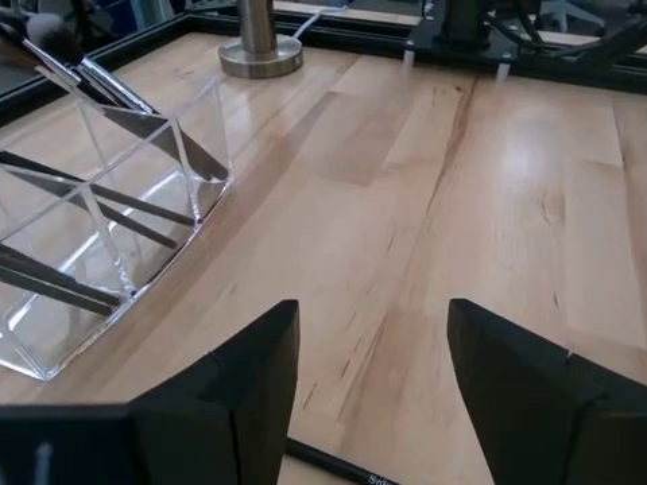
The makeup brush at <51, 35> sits 23 centimeters from the gripper's fingertips.
